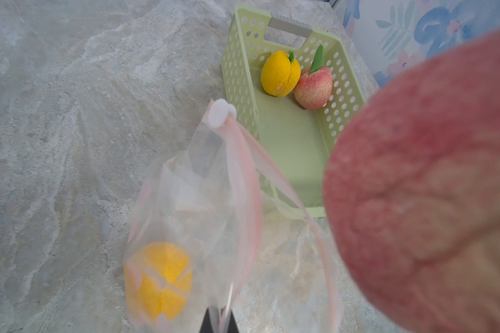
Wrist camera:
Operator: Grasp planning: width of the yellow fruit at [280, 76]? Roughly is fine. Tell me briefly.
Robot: Just about 61 mm.
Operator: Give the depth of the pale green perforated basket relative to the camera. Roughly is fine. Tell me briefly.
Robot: That's 384 mm.
